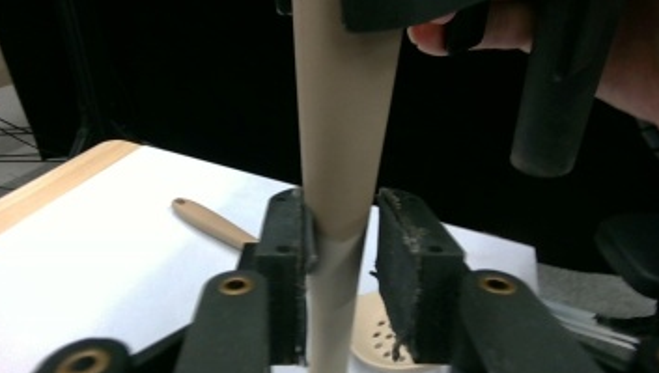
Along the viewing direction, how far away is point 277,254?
about 7.8 cm
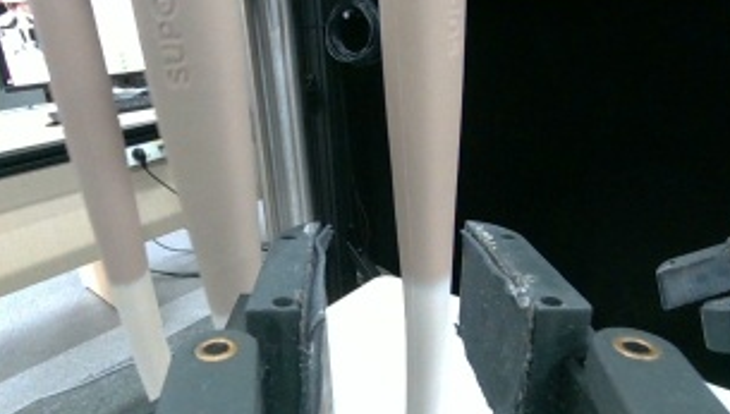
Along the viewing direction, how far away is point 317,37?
about 141.1 cm
